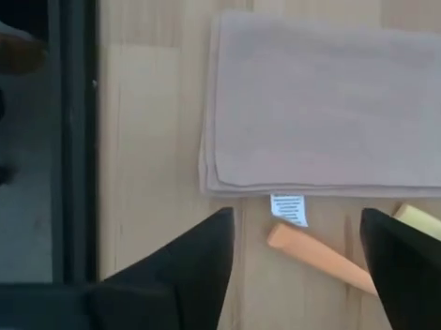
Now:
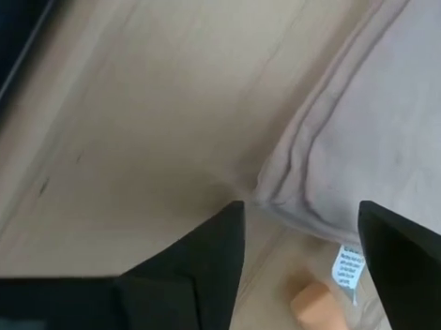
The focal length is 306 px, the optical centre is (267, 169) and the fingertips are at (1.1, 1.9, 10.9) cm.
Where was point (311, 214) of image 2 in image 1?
[230, 186]
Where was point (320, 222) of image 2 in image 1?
[241, 187]
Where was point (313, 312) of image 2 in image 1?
[277, 239]
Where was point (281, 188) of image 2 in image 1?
[209, 182]
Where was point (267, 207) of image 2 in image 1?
[204, 191]
